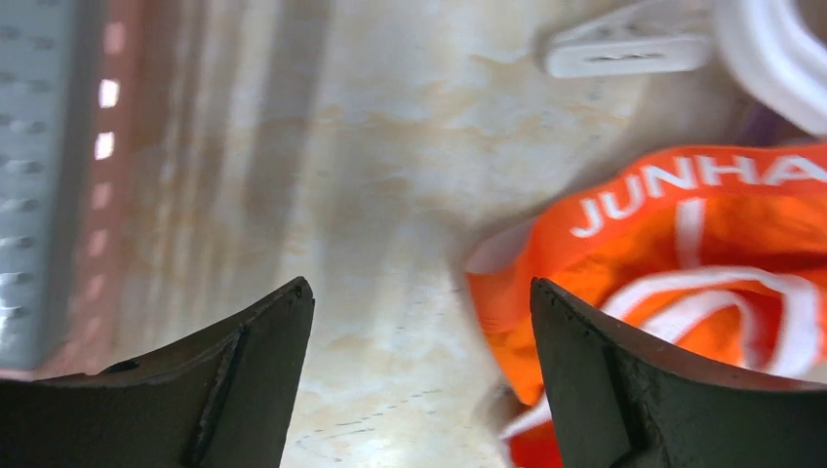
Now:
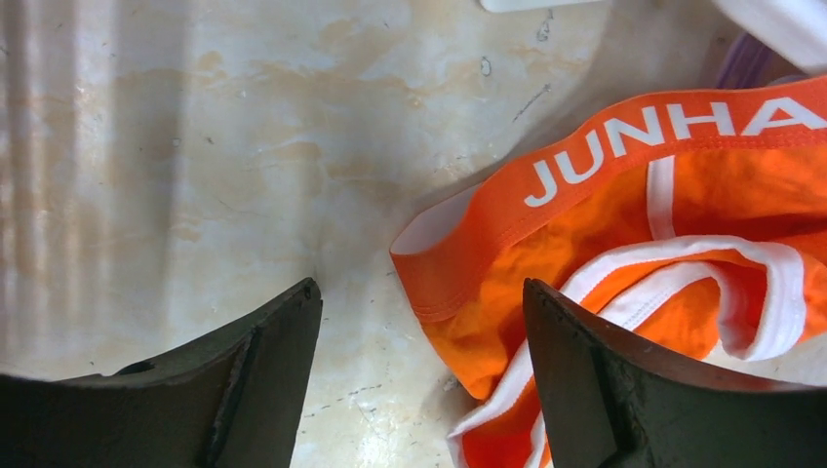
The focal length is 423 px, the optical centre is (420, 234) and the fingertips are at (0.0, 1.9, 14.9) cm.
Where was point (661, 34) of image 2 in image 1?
[691, 96]
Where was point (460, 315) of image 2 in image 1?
[519, 328]
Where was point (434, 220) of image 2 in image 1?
[499, 246]
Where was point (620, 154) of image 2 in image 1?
[657, 195]
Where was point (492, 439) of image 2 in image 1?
[538, 442]
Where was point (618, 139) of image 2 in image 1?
[655, 183]
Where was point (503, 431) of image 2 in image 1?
[549, 435]
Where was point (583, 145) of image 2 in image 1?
[625, 187]
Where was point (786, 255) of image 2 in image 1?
[802, 286]
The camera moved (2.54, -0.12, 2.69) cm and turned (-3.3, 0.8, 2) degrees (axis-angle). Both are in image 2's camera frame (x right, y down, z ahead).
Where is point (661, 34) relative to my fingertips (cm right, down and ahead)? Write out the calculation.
In image 1: (691, 96)
Lens distortion: small
Corrected for the turn = (691, 96) rotated by (3.3, -0.8, -2) degrees = (683, 60)
Shift in y = 60 - 34 = 26 px
Pixels from centre = 60 - 234 = -174 px
Depth = (focal length * move down - pixels from centre * move ahead) / shift = (423 * (-0.12) - (-174) * 2.69) / 26 = (-50.76 - (-468.06)) / 26 = 417.3 / 26 = 16.1 cm
Right of the camera: about 9.4 cm
Down from the camera: about -7.7 cm
From the fingertips = (right, down, depth) - fingertips = (9.4, -7.7, 16.1) - (0.0, 1.9, 14.9) = (9.4, -9.6, 1.2) cm
If I closed now, would that point be between the fingertips? no
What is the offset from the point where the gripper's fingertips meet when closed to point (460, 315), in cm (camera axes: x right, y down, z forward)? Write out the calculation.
In image 1: (519, 328)
Lens distortion: small
Corrected for the turn = (519, 328) rotated by (3.3, -0.8, -2) degrees = (515, 299)
Shift in x = 515 - 460 = 55 px
Pixels from centre = 515 - 420 = 95 px
Depth = (focal length * move right - pixels from centre * move ahead) / shift = (423 * 2.54 - 95 * 2.69) / 55 = (1074.42 - 255.55) / 55 = 818.87 / 55 = 14.9 cm
Right of the camera = (x - centre x) * depth / focal length = (460 - 420) * 14.9 / 423 = 1.4 cm
Down from the camera = (y - centre y) * depth / focal length = (315 - 234) * 14.9 / 423 = 2.9 cm
From the fingertips = (right, down, depth) - fingertips = (1.4, 2.9, 14.9) - (0.0, 1.9, 14.9) = (1.4, 1.0, 0.0) cm
If I closed now, would that point be between the fingertips? yes
